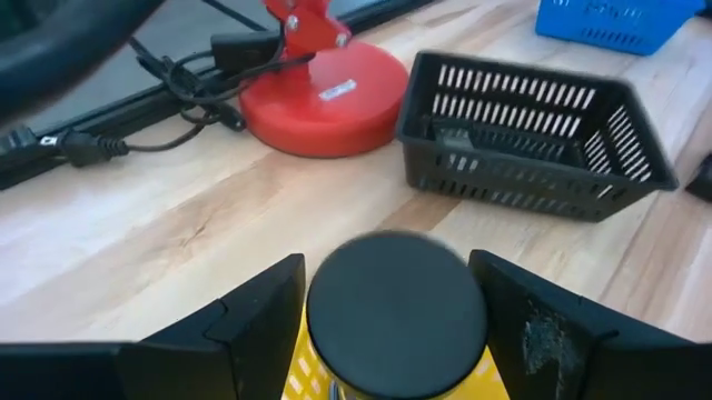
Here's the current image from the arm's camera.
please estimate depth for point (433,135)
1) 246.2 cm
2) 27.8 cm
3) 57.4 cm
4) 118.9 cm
2
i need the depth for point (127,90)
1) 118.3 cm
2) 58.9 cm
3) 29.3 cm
3
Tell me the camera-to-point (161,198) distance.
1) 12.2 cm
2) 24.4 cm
2
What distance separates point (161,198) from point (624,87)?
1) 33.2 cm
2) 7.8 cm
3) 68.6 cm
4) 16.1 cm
1
